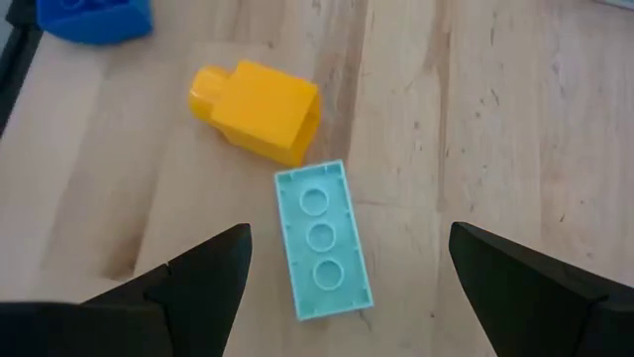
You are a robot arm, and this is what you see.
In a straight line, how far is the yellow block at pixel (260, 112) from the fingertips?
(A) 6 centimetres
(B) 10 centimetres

(A)

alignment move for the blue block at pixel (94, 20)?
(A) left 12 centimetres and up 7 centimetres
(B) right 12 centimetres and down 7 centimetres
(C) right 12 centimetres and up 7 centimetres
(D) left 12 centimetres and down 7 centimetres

(A)

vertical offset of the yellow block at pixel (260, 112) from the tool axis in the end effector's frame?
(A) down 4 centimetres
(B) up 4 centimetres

(B)

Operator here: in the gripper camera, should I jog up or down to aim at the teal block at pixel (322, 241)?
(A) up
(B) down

(B)

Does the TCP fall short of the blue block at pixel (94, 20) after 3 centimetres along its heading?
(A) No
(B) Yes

(B)

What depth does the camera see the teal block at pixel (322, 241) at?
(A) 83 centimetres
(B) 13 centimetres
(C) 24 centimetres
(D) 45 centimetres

(B)

